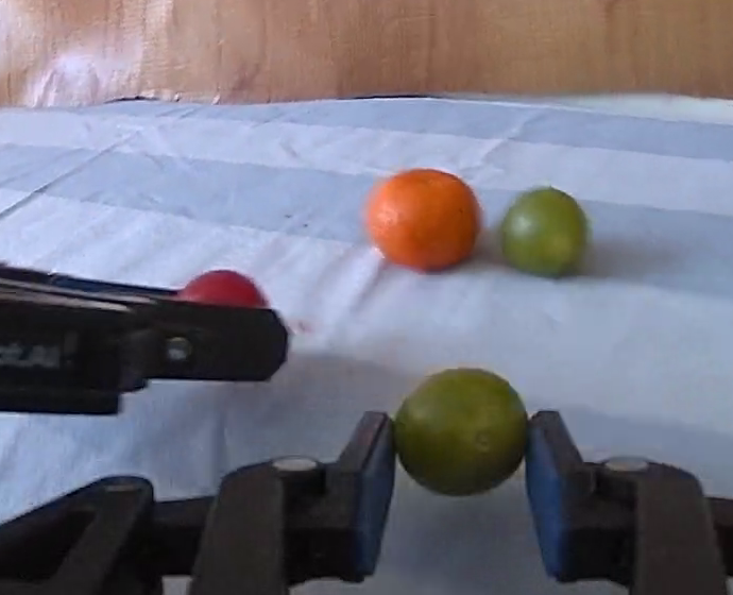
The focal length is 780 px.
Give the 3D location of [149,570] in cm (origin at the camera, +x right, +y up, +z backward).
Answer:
(-2.5, -3.1, -8.5)

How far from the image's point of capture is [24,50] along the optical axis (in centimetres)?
58.0

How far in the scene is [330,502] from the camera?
9.7 cm

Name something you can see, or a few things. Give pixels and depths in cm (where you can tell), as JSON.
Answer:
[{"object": "red fruit", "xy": [223, 290]}, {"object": "green fruit", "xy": [462, 430], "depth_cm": 13.4}]

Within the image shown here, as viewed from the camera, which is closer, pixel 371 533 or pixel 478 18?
pixel 371 533

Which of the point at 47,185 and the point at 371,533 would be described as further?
the point at 47,185

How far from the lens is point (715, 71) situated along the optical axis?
373mm

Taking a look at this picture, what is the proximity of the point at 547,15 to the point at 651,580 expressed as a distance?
0.384m

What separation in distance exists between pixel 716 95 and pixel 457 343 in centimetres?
24.9

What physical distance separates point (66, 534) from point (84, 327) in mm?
52

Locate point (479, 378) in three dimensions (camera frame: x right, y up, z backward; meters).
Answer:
(0.020, -0.015, -0.140)

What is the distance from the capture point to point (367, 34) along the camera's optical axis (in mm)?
453

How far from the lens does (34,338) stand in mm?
121

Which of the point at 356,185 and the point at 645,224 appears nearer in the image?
the point at 645,224

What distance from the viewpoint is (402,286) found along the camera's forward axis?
0.261 m

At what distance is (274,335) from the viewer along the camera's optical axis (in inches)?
7.45

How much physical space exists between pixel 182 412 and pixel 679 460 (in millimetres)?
135

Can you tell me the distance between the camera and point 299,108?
0.467 meters
